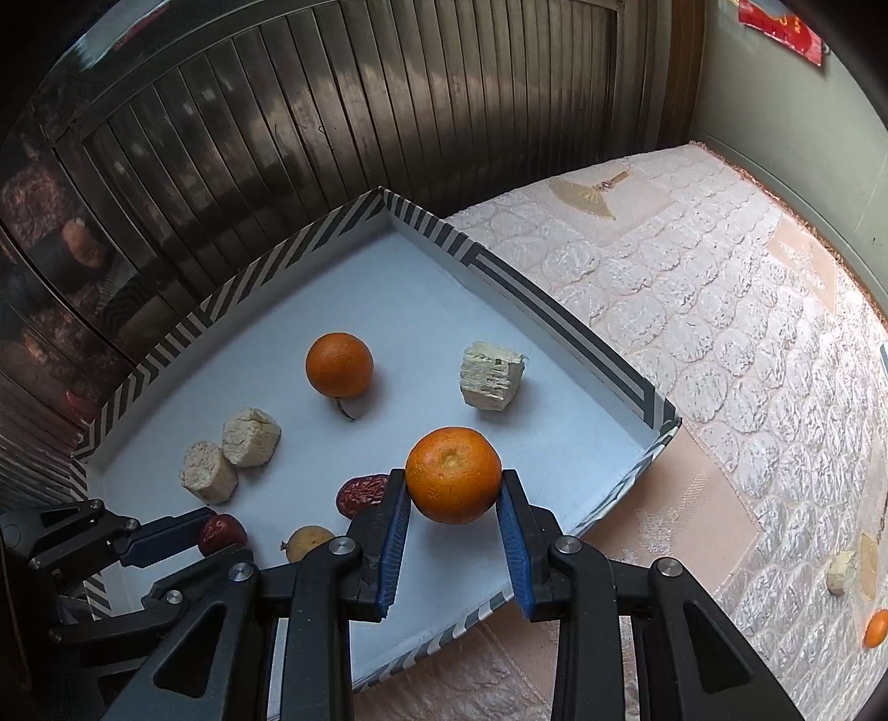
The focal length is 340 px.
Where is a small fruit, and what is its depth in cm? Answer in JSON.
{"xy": [451, 471], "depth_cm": 10.6}
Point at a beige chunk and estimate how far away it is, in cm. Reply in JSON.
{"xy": [251, 434], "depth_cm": 14.7}
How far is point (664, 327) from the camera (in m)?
0.168
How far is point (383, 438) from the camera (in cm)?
15.8
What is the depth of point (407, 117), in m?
0.246
